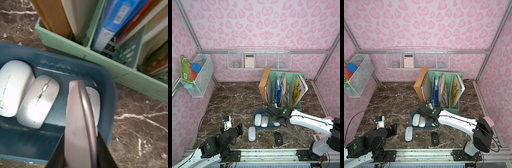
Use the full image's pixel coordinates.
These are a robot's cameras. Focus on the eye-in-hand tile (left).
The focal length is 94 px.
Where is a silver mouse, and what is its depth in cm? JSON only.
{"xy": [39, 102], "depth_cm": 19.1}
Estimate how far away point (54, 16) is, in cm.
13.4
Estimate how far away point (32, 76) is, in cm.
20.0
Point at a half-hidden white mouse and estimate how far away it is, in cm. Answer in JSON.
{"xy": [96, 102], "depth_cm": 20.2}
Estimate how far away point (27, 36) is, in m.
0.22
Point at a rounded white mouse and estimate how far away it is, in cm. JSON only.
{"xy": [10, 88], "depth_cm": 18.1}
